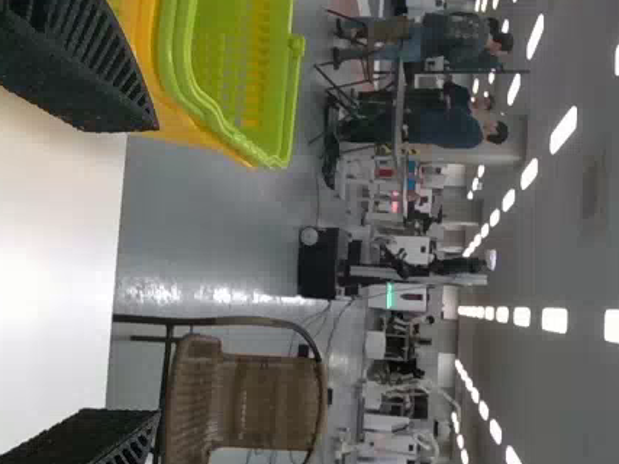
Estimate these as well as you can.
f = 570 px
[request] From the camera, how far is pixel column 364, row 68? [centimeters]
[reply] Roughly 604.1 cm from the viewpoint.
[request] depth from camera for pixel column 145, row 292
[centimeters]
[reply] Somewhere near 224.7 cm.
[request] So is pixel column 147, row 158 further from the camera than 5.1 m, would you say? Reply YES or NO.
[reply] NO.
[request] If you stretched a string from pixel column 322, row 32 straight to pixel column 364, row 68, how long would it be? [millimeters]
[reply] roughly 884 mm
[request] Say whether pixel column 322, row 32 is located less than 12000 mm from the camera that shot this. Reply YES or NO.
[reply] YES.
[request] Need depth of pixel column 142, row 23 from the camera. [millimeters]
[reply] Looks like 363 mm.
